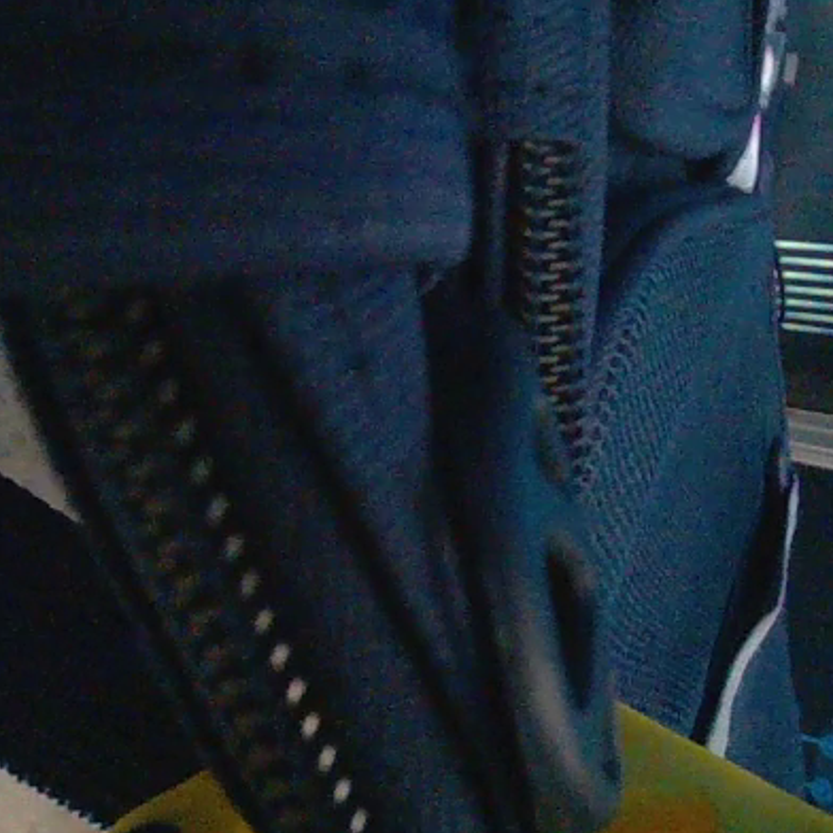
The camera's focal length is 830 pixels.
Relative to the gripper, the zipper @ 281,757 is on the left.
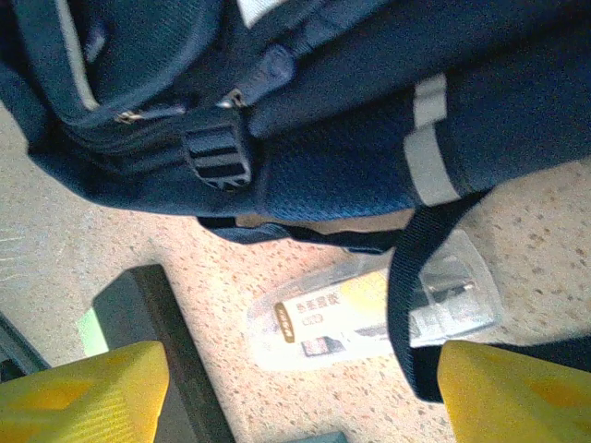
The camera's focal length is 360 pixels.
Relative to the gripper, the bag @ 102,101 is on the left.
